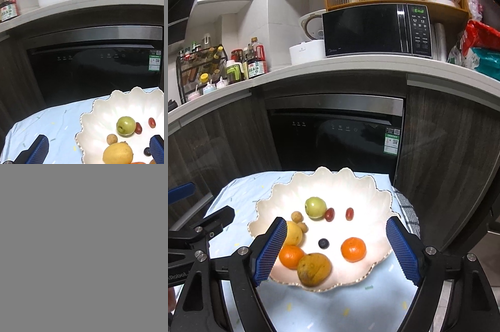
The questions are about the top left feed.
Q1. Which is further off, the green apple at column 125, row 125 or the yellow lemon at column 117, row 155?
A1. The green apple is further away.

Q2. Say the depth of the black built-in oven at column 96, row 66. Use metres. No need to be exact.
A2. I'd estimate 0.55 metres.

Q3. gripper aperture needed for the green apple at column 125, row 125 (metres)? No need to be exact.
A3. 0.05 metres, roughly.

